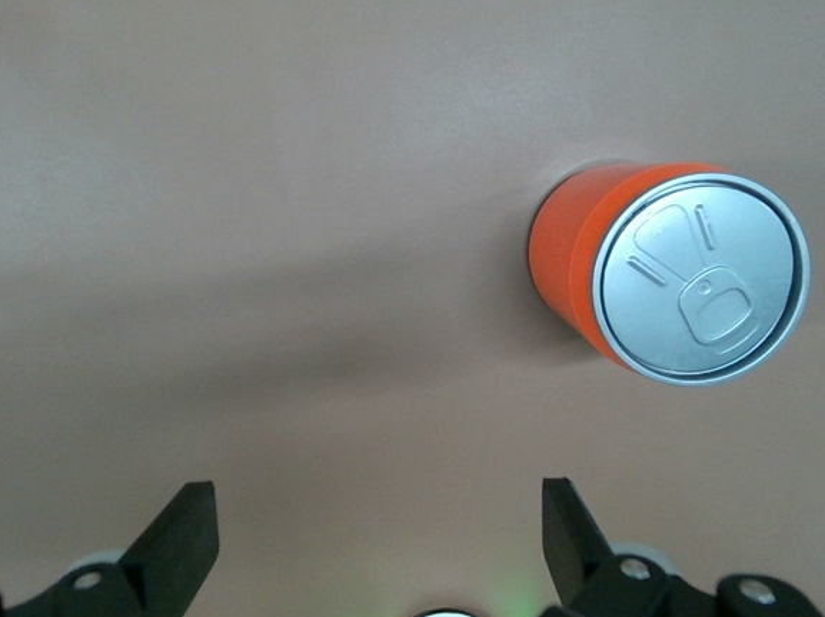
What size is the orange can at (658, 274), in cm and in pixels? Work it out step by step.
Physical size ≈ 23.7 cm
Opposite edges: (531, 274), (808, 274)
Apparent size = 808 - 531 = 277 px
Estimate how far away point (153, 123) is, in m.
0.589
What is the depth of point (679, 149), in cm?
58.9
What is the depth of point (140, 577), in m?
0.120
